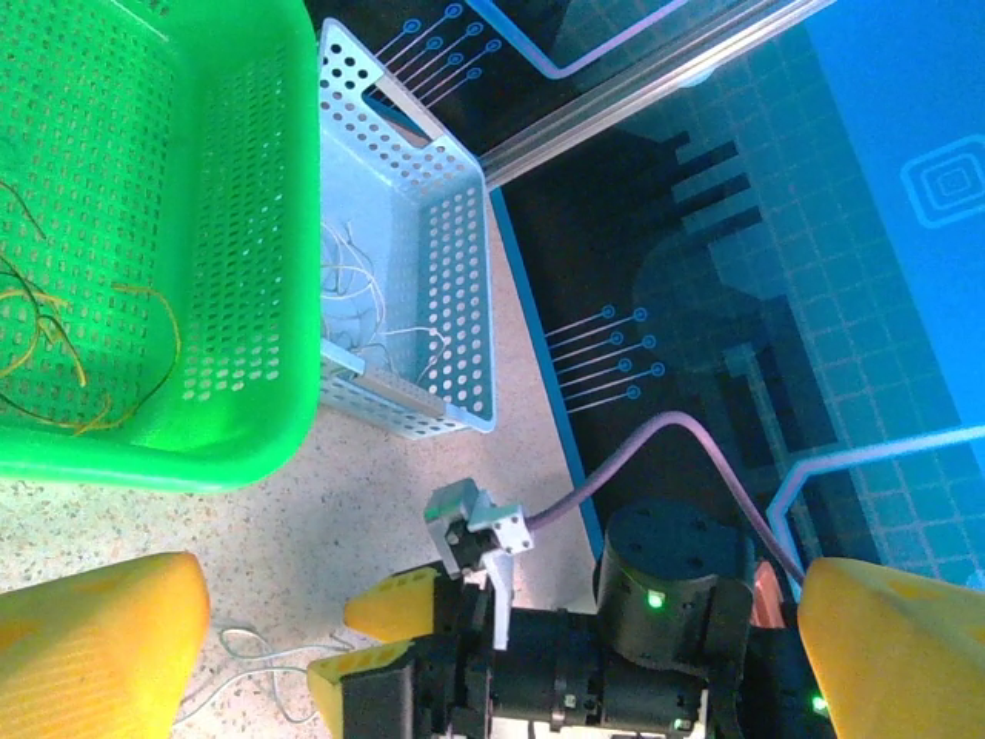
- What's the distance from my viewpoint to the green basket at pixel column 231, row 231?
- 36.7 cm.
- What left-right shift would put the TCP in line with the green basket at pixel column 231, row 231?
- Left 16.7 cm.
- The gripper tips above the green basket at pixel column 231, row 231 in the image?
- No.
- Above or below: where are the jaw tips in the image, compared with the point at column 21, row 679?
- Above.
